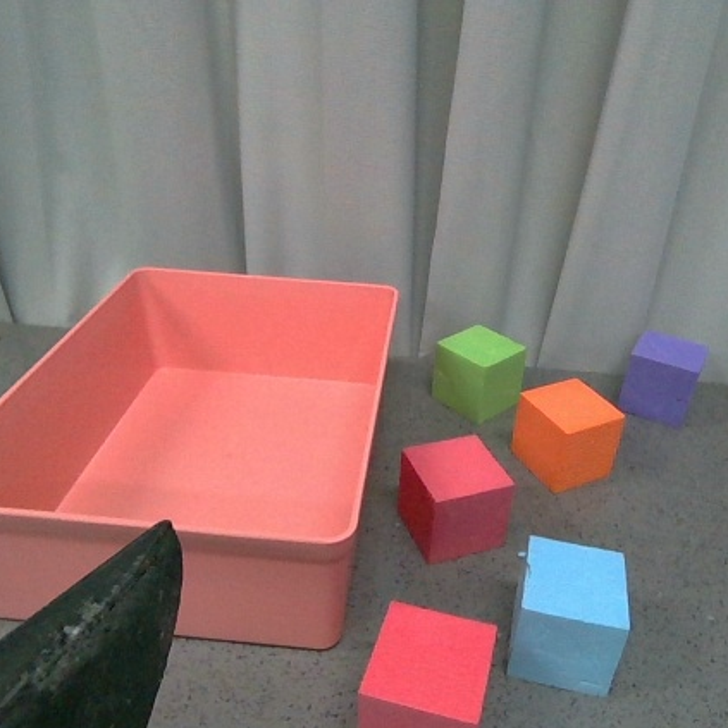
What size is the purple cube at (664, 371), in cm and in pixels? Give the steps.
True size ~ 8.1 cm
Endpoints: (650, 419), (674, 338)
Apparent size = sqrt((674 - 650)**2 + (419 - 338)**2) = 84 px
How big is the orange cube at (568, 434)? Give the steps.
True size ~ 9.9 cm
Endpoints: (525, 391), (608, 474)
Apparent size = sqrt((608 - 525)**2 + (474 - 391)**2) = 117 px
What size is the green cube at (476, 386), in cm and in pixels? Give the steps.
True size ~ 9.2 cm
Endpoints: (472, 420), (484, 328)
Apparent size = sqrt((484 - 472)**2 + (420 - 328)**2) = 93 px
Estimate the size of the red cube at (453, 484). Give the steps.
True size ~ 8.1 cm
Endpoints: (446, 441), (466, 553)
Apparent size = sqrt((466 - 446)**2 + (553 - 441)**2) = 114 px
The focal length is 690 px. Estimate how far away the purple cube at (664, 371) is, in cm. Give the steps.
Distance from the camera = focal length * true size / apparent size = 690 * 8.1 / 84 = 66.5 cm
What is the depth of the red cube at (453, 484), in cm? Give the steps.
Distance from the camera = focal length * true size / apparent size = 690 * 8.1 / 114 = 49.0 cm
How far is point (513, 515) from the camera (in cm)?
53.5
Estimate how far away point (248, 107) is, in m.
0.624
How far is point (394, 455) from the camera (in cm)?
59.7
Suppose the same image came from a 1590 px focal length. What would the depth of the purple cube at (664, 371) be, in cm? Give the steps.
Distance from the camera = focal length * true size / apparent size = 1590 * 8.1 / 84 = 153.3 cm
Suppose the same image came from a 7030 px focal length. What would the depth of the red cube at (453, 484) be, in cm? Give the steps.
Distance from the camera = focal length * true size / apparent size = 7030 * 8.1 / 114 = 499.5 cm
